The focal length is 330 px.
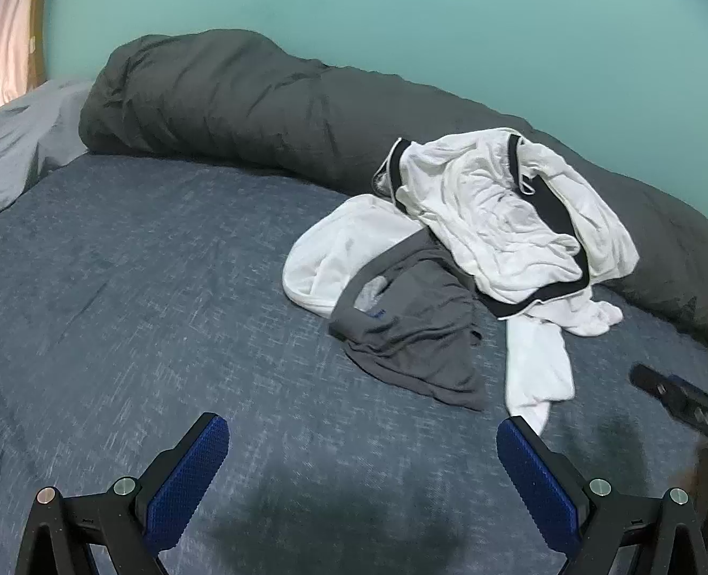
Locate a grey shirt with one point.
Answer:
(414, 333)

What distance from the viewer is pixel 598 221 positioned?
1.472ft

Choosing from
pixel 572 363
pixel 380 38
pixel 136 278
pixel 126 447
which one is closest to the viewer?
pixel 126 447

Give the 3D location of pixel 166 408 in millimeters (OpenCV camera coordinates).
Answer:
(-153, 94, 223)

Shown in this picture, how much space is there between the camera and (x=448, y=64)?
618 mm

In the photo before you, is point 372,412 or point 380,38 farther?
point 380,38

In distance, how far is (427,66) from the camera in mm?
633

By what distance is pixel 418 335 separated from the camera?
31.2 centimetres

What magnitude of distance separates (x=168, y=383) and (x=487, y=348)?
32.5 cm

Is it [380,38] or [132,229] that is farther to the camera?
[380,38]

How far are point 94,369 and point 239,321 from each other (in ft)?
0.508

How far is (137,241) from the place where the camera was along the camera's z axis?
355 millimetres

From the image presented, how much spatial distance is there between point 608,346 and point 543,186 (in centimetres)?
27.8

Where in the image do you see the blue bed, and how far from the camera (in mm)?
(120, 285), 301 mm

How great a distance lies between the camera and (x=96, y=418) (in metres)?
0.194

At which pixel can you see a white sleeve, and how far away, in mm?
[537,376], 316 mm

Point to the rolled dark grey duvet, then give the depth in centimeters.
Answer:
[232, 98], 44.0 centimeters

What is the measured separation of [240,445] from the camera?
21.7cm

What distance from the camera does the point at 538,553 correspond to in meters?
0.176

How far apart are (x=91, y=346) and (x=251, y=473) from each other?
0.659 feet

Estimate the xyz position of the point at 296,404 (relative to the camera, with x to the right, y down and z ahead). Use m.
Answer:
(-0.048, 0.095, 0.254)
